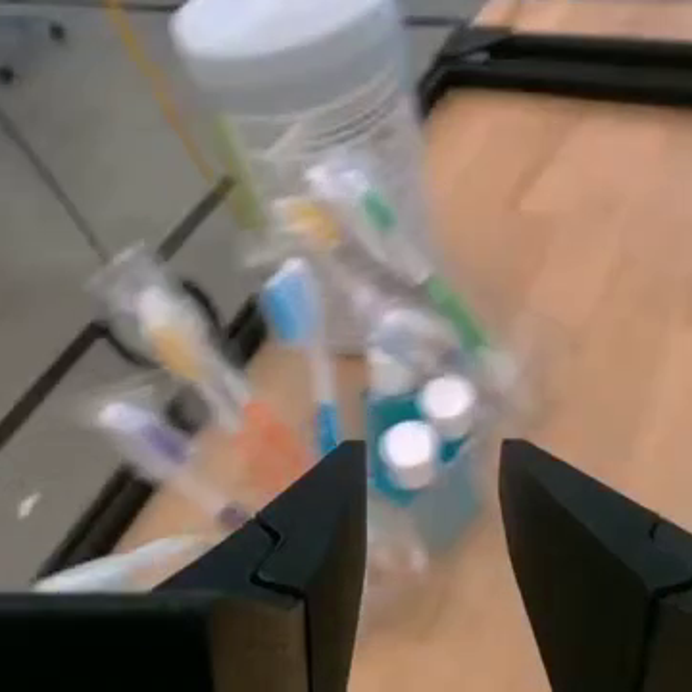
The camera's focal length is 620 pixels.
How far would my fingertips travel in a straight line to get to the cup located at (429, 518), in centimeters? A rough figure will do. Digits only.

20

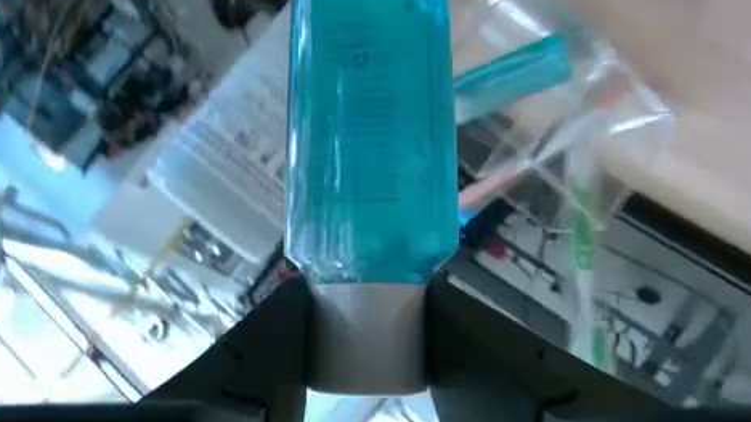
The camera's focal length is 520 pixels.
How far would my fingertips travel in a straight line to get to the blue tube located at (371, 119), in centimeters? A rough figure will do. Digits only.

4

